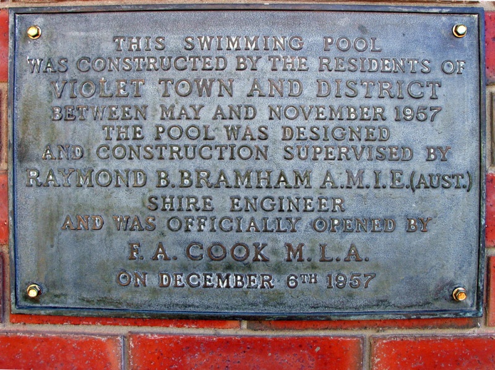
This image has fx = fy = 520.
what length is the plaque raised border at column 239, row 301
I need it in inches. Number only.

18.0

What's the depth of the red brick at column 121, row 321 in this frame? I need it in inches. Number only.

20.5

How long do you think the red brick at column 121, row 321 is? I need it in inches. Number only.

9.0

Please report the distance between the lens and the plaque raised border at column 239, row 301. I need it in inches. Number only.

20.0

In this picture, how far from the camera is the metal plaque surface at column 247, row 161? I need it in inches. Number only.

19.8

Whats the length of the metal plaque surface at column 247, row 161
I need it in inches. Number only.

17.8

